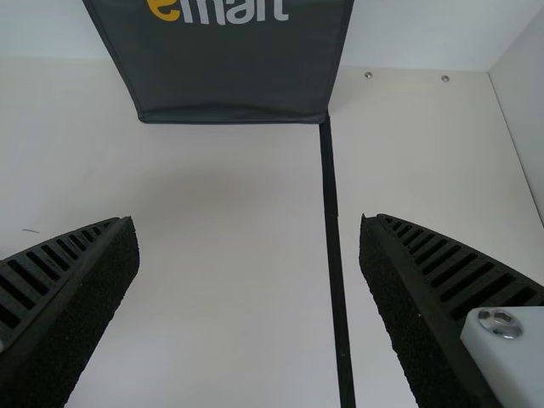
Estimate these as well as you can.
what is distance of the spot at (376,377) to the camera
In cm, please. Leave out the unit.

38.5

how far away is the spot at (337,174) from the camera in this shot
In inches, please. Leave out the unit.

19.6

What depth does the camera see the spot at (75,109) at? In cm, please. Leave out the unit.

52.9

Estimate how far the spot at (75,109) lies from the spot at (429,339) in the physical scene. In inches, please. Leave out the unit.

23.8

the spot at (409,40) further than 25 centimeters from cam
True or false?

true

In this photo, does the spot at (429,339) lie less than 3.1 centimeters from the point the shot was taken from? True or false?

false

